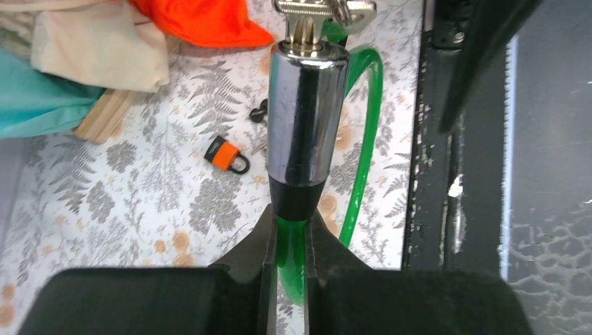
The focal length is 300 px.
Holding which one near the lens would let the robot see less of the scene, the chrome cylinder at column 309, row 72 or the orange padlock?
The orange padlock.

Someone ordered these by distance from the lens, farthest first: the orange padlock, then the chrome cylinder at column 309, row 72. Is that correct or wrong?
Correct.

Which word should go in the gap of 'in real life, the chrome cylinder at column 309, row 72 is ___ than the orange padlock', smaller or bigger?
Smaller.

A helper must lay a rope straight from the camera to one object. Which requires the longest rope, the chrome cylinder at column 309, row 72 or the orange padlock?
The orange padlock.

